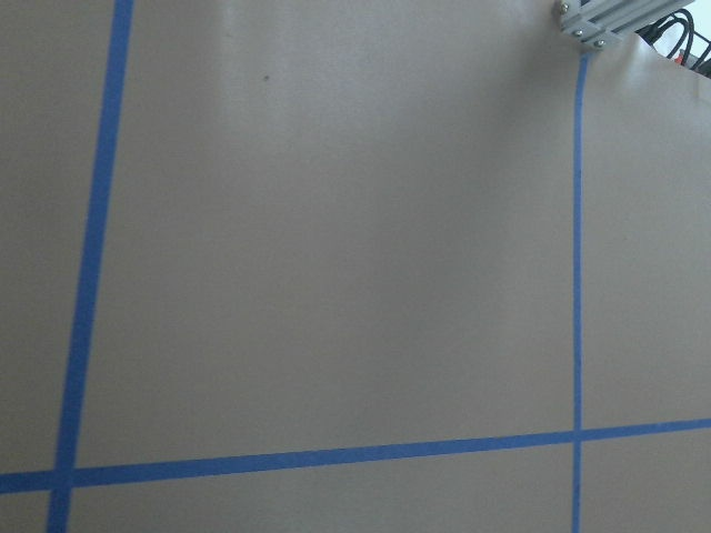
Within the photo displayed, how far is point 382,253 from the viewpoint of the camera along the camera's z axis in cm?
37.4

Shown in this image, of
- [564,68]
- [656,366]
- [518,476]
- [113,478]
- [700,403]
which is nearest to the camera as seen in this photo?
[113,478]

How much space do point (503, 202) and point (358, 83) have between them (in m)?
0.158

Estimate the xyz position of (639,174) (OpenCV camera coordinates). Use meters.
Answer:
(0.291, -0.096, 0.527)

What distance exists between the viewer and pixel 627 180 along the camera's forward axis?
51.7cm

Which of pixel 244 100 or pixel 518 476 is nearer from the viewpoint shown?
pixel 244 100

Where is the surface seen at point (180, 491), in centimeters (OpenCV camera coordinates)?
(-10.1, 12.9, 29.9)

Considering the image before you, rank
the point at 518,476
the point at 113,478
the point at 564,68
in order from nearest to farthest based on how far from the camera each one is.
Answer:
the point at 113,478 → the point at 518,476 → the point at 564,68

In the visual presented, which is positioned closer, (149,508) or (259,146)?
(149,508)

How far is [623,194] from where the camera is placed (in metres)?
0.513

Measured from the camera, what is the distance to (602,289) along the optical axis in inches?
19.27

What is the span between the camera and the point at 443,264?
0.400 metres

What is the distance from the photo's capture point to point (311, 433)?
340 millimetres

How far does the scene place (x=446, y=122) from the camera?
409mm

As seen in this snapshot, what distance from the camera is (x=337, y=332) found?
35.3 centimetres

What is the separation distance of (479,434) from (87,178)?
329 mm

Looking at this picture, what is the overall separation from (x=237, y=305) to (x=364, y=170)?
5.24 inches

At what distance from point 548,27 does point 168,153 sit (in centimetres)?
36.5

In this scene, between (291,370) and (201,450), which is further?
(291,370)

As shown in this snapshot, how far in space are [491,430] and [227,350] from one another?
0.225 metres

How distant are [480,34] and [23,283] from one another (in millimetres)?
381

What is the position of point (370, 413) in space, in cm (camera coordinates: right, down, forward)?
(1.0, 10.2, 36.1)

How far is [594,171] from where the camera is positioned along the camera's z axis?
0.494m
